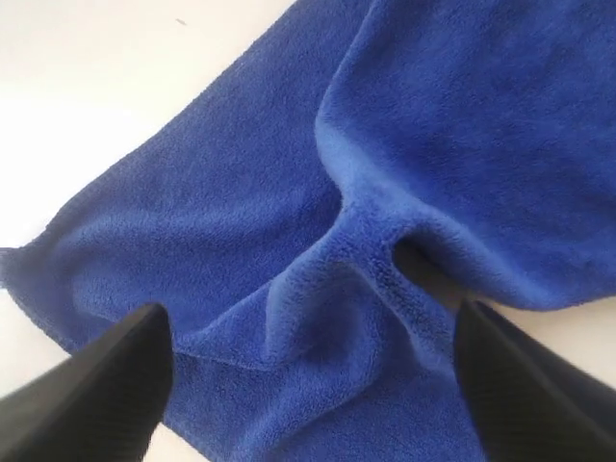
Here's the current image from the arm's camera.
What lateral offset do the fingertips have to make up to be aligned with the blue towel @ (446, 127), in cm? 5.7 cm to the right.
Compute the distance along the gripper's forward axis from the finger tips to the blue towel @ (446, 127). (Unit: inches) 3.9 in.
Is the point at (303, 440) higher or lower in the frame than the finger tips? Lower.
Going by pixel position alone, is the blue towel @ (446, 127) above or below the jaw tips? Above.
